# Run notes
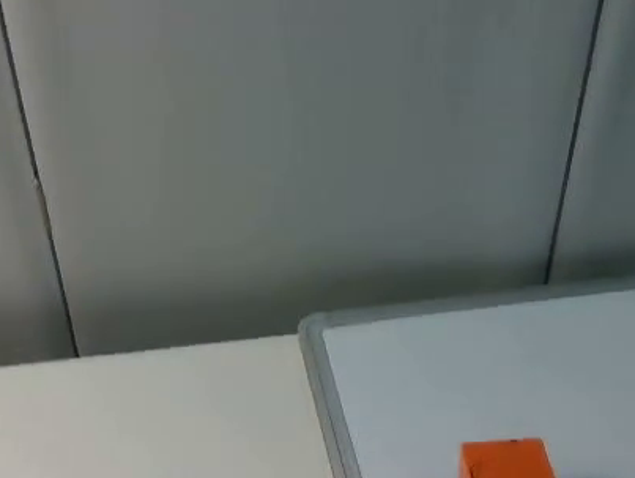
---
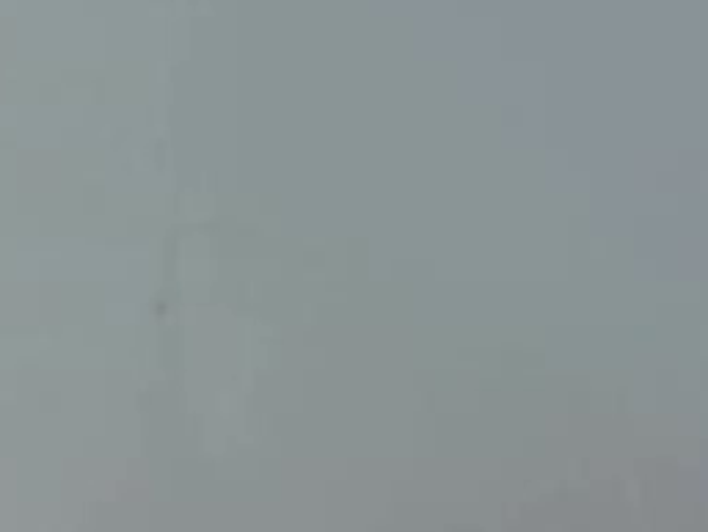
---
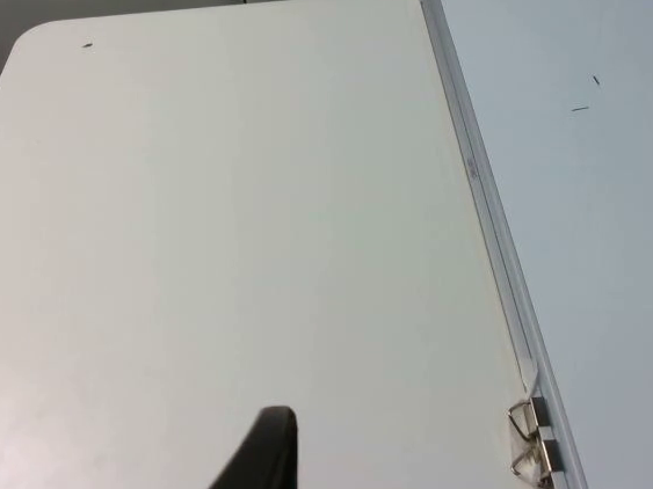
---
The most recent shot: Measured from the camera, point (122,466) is 423 mm away.
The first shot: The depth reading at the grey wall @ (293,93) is 703 mm.
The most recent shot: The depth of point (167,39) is 726 mm.
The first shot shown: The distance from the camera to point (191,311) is 809 mm.
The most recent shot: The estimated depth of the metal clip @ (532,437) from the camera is 408 mm.
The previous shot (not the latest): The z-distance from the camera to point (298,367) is 181 mm.
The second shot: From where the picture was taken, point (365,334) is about 185 mm away.
